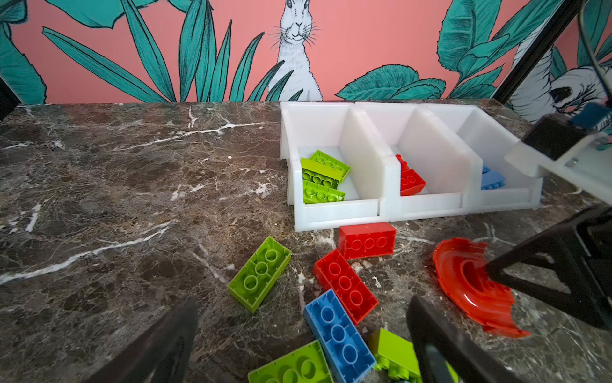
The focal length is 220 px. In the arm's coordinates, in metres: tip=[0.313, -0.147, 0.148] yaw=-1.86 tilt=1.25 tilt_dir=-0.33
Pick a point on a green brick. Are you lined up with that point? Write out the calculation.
Green brick: pixel (251, 283)
Going straight down, the gripper lands at: (280, 360)
Gap right in the image ≈ -0.032 m
Gap up in the image ≈ 0.058 m
Image right, in the arm's axes = (cos(yaw), sin(yaw)) = (cos(-1.86), sin(-1.86)) = (-0.285, -0.958)
Image up, in the arm's axes = (-sin(yaw), cos(yaw)) = (0.958, -0.285)
Move = gap right × image right + gap up × image up = -0.032 × (-0.285, -0.958) + 0.058 × (0.958, -0.285) = (0.065, 0.014) m
New position = tip + move = (0.313, -0.147) + (0.065, 0.014) = (0.378, -0.133) m
Distance to move = √(0.065² + 0.014²) = 0.066 m
Lined up (within 0.02 m)? 0.066 ≥ 0.02, so no
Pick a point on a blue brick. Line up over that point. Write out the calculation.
Blue brick: pixel (349, 355)
Going straight down, the gripper lands at: (280, 360)
Gap right in the image ≈ 0.059 m
Gap up in the image ≈ 0.003 m
Image right, in the arm's axes = (cos(yaw), sin(yaw)) = (cos(-1.86), sin(-1.86)) = (-0.285, -0.958)
Image up, in the arm's axes = (-sin(yaw), cos(yaw)) = (0.958, -0.285)
Move = gap right × image right + gap up × image up = 0.059 × (-0.285, -0.958) + 0.003 × (0.958, -0.285) = (-0.014, -0.057) m
New position = tip + move = (0.313, -0.147) + (-0.014, -0.057) = (0.299, -0.204) m
Distance to move = √((-0.014)² + (-0.057)²) = 0.059 m
Lined up to begin with (within 0.02 m)? 0.059 ≥ 0.02, so no
